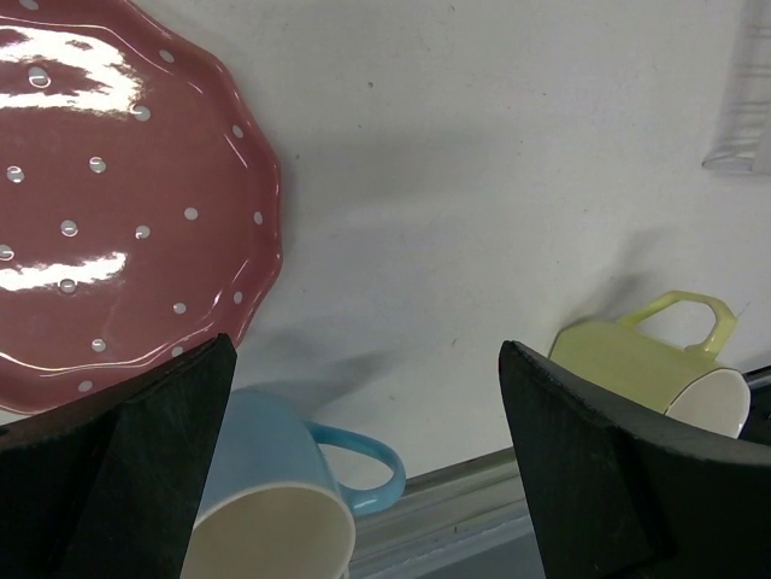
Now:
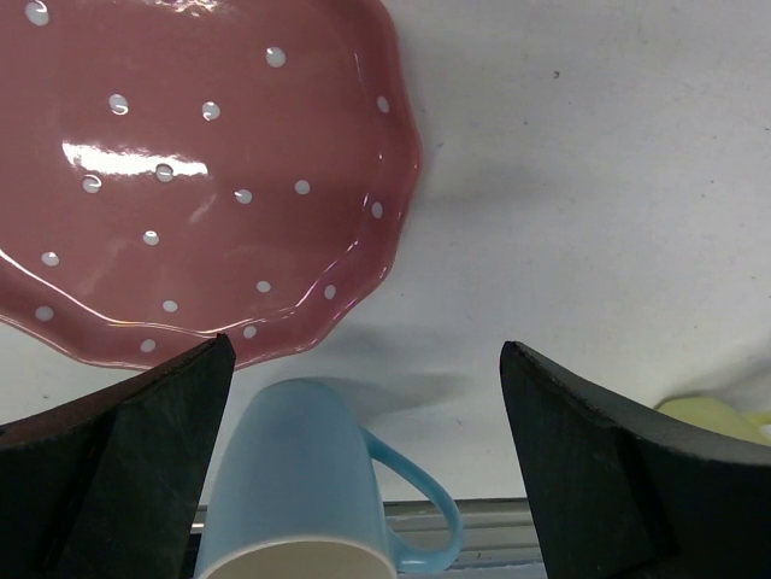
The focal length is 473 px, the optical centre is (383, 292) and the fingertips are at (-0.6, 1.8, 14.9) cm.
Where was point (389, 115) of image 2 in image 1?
[245, 138]
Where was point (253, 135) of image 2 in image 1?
[138, 179]
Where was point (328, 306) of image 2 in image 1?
[239, 310]
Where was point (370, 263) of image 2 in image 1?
[264, 264]
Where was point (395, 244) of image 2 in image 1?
[279, 240]
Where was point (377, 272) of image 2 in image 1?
[272, 269]
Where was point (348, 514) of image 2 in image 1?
[302, 475]
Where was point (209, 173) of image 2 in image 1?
[107, 219]
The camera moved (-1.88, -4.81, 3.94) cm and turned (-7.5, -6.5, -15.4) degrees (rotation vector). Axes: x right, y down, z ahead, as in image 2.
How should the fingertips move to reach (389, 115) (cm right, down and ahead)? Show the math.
Same point in image 1: (245, 138)
Lens distortion: small
Corrected for the turn = (245, 138) rotated by (7.5, 6.5, 15.4) degrees = (350, 45)
Disparity in y = 45 − 115 = -70 px
Pixels from centre = 45 − 292 = -247 px
Depth = (focal length × move down − pixels from centre × move ahead) / disparity = (473 × (-4.81) − (-247) × 3.94) / (-70) = (-2275.13 − (-973.18)) / (-70) = -1301.95 / (-70) = 18.6 cm
Right of the camera = (x − centre x) × depth / focal length = (389 − 383) × 18.6 / 473 = 0.2 cm
Down from the camera = (y − centre y) × depth / focal length = (115 − 292) × 18.6 / 473 = -7.0 cm
From the fingertips = (right, down, depth) − fingertips = (0.2, -7.0, 18.6) − (-0.6, 1.8, 14.9) = (0.8, -8.8, 3.7) cm
Would the fingertips close on that exact spot? no
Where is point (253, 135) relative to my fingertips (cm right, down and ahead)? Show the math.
Same point in image 1: (138, 179)
Lens distortion: small
Corrected for the turn = (138, 179) rotated by (7.5, 6.5, 15.4) degrees = (238, 64)
Disparity in y = 64 − 135 = -71 px
Pixels from centre = 64 − 292 = -228 px
Depth = (focal length × move down − pixels from centre × move ahead) / disparity = (473 × (-4.81) − (-228) × 3.94) / (-71) = (-2275.13 − (-898.32)) / (-71) = -1376.81 / (-71) = 19.4 cm
Right of the camera = (x − centre x) × depth / focal length = (253 − 383) × 19.4 / 473 = -5.3 cm
Down from the camera = (y − centre y) × depth / focal length = (135 − 292) × 19.4 / 473 = -6.4 cm
From the fingertips = (right, down, depth) − fingertips = (-5.3, -6.4, 19.4) − (-0.6, 1.8, 14.9) = (-4.7, -8.2, 4.5) cm
Would the fingertips close on that exact spot? no
